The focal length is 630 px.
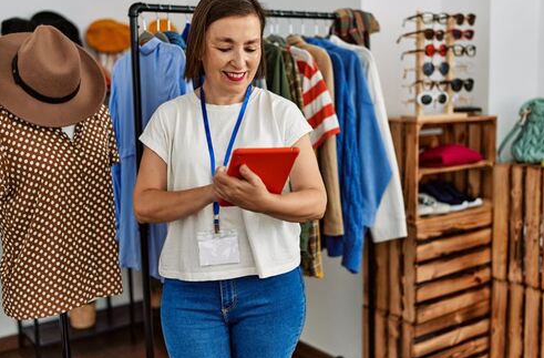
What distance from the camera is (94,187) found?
1858 mm

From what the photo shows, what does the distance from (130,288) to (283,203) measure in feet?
7.86

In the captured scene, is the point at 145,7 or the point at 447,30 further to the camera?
the point at 447,30

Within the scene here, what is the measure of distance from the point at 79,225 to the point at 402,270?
131cm

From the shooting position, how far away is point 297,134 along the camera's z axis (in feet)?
4.78

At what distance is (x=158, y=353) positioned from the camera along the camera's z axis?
3358mm

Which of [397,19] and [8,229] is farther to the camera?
[397,19]

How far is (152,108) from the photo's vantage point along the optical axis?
6.80 ft

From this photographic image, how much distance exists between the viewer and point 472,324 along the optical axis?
8.95 ft

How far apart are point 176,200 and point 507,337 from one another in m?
1.93

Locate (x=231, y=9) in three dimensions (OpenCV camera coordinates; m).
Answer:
(-0.09, -0.37, 1.37)

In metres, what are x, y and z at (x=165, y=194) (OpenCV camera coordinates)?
(-0.24, 0.03, 1.40)

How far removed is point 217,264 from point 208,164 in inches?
8.9

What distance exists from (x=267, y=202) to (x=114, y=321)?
8.36ft

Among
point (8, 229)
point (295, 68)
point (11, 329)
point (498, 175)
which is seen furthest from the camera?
point (11, 329)

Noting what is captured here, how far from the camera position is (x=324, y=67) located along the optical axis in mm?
2268

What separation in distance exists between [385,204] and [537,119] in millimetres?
785

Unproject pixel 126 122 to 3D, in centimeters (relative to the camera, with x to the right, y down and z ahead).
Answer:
(-49, -19, 215)

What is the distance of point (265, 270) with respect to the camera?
139 cm

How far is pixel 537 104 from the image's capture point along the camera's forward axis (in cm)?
262

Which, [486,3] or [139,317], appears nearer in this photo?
[486,3]

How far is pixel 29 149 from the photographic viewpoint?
5.61 ft

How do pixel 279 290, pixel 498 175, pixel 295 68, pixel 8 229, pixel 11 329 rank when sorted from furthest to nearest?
pixel 11 329 > pixel 498 175 > pixel 295 68 > pixel 8 229 > pixel 279 290
